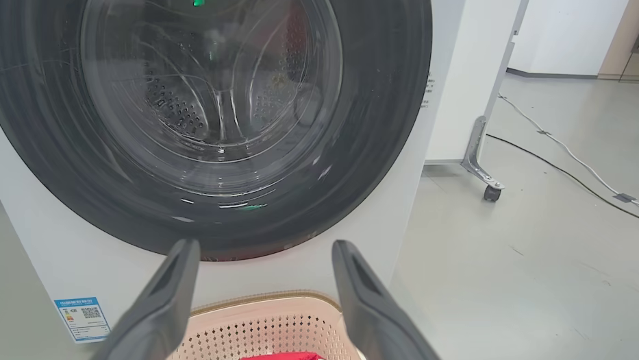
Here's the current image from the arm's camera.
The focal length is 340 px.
Prompt: Find the washing machine and give the pixel. If it isn't there, say null.
Response: (39, 247)

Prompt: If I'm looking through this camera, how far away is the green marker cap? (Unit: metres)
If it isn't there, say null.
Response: null

Prompt: Is it more than 0.3 meters from the camera to the spot at (488, 359)? (Y/N)
Response: Y

Prompt: Is there a wheeled metal frame leg in view? (Y/N)
Response: Y

Prompt: What's the z-distance of the spot at (42, 64) from the camera? (Unit: metres)
Response: Close to 0.302 meters.

